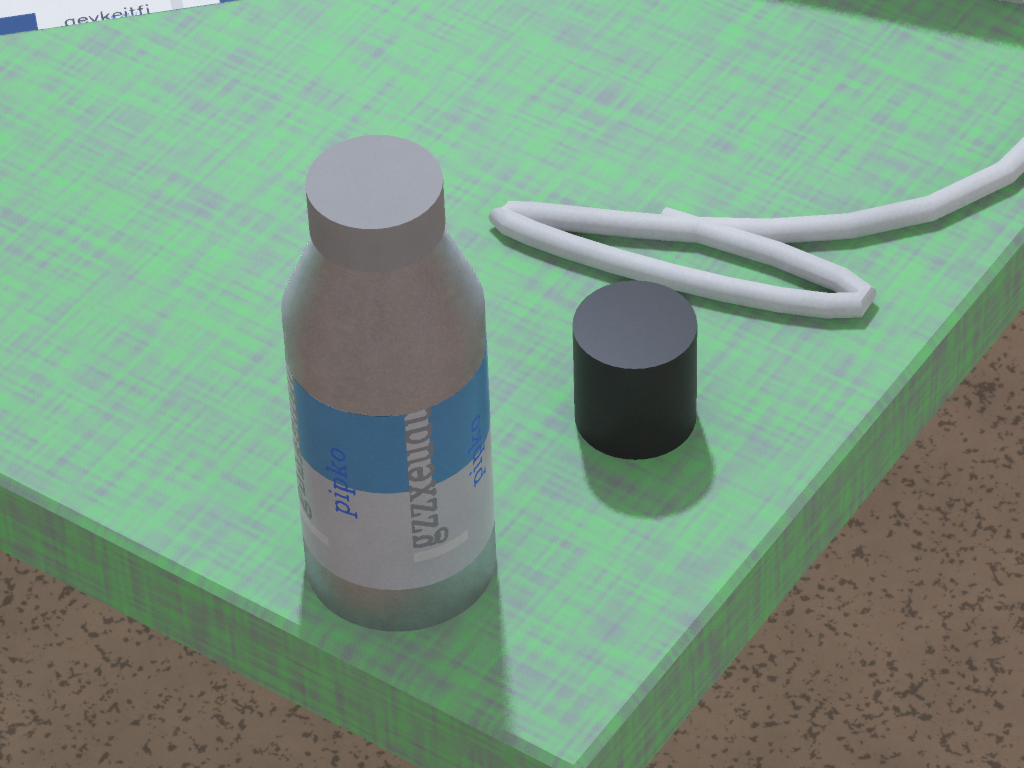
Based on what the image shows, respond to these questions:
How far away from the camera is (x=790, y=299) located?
40.08 inches

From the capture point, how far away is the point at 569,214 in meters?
1.041

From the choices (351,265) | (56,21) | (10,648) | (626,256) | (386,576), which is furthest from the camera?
(10,648)

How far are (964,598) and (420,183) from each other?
982 mm

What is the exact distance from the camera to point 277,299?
1031 mm

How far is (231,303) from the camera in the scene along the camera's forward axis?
1.031 m

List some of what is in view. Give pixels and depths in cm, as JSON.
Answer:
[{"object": "cylinder", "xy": [635, 369], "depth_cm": 96.7}]

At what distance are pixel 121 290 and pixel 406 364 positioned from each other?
16.5cm

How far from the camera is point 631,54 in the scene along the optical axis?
109.3 cm

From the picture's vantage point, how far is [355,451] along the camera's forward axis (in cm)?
91.0

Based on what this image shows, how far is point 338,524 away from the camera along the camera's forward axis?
0.931m

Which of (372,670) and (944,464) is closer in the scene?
(372,670)

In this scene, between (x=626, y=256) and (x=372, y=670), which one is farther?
(x=626, y=256)

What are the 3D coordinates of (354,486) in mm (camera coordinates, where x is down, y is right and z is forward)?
(23, -36, 919)

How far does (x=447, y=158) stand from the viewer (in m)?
1.066

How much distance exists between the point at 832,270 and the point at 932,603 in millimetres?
817

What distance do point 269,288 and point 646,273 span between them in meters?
0.096

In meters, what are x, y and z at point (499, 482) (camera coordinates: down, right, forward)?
(0.024, -0.003, 0.985)
